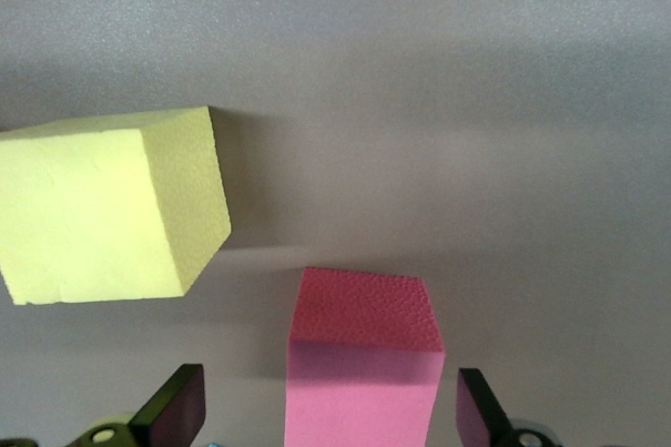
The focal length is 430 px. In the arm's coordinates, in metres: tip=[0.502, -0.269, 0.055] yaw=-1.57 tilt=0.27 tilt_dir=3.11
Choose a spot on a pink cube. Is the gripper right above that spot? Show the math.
Pink cube: at (366, 345)
Where the gripper would land: (332, 382)
Offset right in the image ≈ 0.013 m
Offset up in the image ≈ 0.017 m
Image right, in the arm's axes = (cos(yaw), sin(yaw)) = (cos(-1.57), sin(-1.57)) = (0.001, -1.000)
Image up, in the arm's axes = (-sin(yaw), cos(yaw)) = (1.000, 0.001)
Move = offset right · image right + offset up · image up = 0.013 · (0.001, -1.000) + 0.017 · (1.000, 0.001) = (0.017, -0.013) m
New position = tip + move = (0.502, -0.269) + (0.017, -0.013) = (0.519, -0.282) m
Length of the move = √(0.017² + (-0.013)²) = 0.021 m
Lined up (within 0.02 m)? 0.021 ≥ 0.02, so no
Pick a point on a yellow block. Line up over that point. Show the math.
Yellow block: at (114, 214)
Where the gripper would land: (332, 382)
Offset right in the image ≈ -0.069 m
Offset up in the image ≈ 0.071 m
Image right, in the arm's axes = (cos(yaw), sin(yaw)) = (cos(-1.57), sin(-1.57)) = (0.001, -1.000)
Image up, in the arm's axes = (-sin(yaw), cos(yaw)) = (1.000, 0.001)
Move = offset right · image right + offset up · image up = -0.069 · (0.001, -1.000) + 0.071 · (1.000, 0.001) = (0.071, 0.069) m
New position = tip + move = (0.502, -0.269) + (0.071, 0.069) = (0.573, -0.200) m
Length of the move = √(0.071² + 0.069²) = 0.099 m
Already lined up (within 0.02 m)? 0.099 ≥ 0.02, so no
